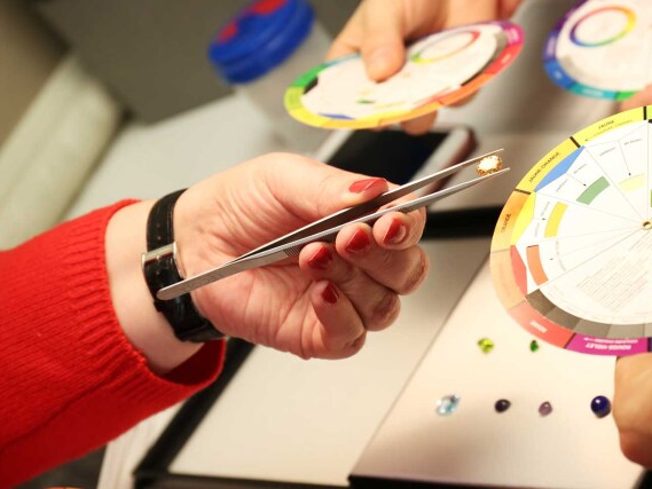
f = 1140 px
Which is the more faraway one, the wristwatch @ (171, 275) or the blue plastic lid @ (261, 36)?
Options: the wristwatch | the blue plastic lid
the blue plastic lid
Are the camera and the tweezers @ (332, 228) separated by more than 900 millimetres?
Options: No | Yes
No
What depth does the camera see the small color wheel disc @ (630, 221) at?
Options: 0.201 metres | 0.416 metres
0.416 metres
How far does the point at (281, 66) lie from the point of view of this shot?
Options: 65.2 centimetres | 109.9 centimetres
65.2 centimetres
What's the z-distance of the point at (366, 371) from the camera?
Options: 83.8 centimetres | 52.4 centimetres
52.4 centimetres
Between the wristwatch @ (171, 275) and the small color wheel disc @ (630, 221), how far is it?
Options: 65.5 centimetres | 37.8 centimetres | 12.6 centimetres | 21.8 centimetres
21.8 centimetres
